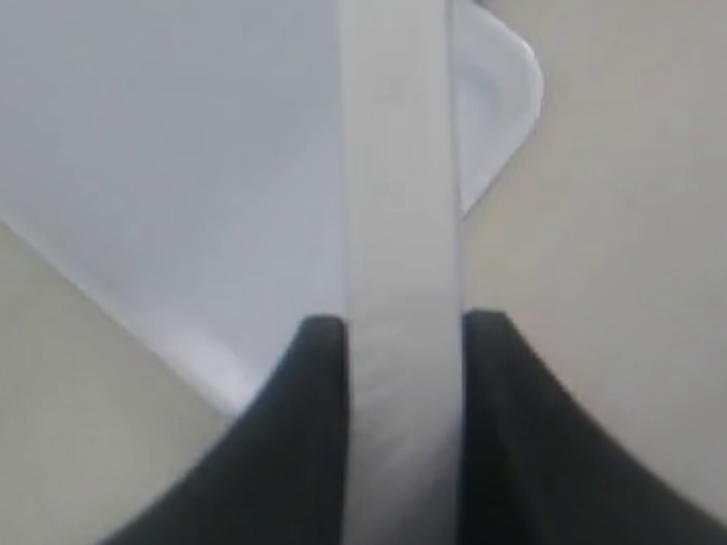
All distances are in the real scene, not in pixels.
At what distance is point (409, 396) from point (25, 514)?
0.386 m

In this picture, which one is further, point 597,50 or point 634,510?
point 597,50

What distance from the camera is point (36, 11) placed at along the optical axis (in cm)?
45.6

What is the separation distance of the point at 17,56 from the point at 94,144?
56 millimetres

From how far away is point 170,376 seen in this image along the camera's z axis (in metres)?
0.437

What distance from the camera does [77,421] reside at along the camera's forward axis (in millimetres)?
445

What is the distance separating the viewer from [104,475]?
441mm

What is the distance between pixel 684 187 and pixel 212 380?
20.6 centimetres

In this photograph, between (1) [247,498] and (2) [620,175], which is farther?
(2) [620,175]

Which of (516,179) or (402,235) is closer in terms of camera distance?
(402,235)

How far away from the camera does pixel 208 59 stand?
43.9 centimetres

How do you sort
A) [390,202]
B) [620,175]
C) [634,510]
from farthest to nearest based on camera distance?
1. [620,175]
2. [390,202]
3. [634,510]

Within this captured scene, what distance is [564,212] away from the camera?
1.334 feet

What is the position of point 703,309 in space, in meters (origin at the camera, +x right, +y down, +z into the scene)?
(0.131, 0.014, 0.394)

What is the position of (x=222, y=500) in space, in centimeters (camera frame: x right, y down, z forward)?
(-1.0, 1.7, 7.9)

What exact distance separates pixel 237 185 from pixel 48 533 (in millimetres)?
163

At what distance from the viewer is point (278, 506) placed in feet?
0.253

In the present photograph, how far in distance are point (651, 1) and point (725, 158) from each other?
71 mm

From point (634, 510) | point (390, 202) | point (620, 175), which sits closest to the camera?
point (634, 510)

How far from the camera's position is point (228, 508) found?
7.7cm

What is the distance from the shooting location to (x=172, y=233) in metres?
0.438

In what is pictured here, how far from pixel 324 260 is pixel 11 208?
0.142 meters

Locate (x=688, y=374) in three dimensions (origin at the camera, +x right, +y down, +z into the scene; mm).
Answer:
(125, 39, 394)
